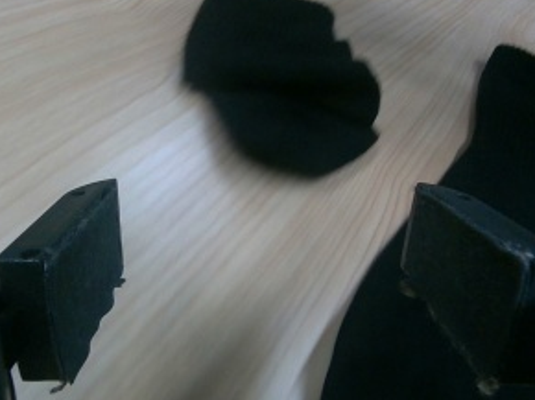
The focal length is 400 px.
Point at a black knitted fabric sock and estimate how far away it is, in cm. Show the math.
Pixel: (285, 85)
Edges: (186, 45), (376, 113)
Apparent span = √((376 − 186)² + (113 − 45)²) = 202 px
Physical span ≈ 10.3 cm
Distance = focal length × physical span / apparent span = 400 × 10.3 / 202 = 20.4 cm
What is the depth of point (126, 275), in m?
0.135
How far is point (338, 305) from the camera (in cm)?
14.6
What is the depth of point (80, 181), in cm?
15.1
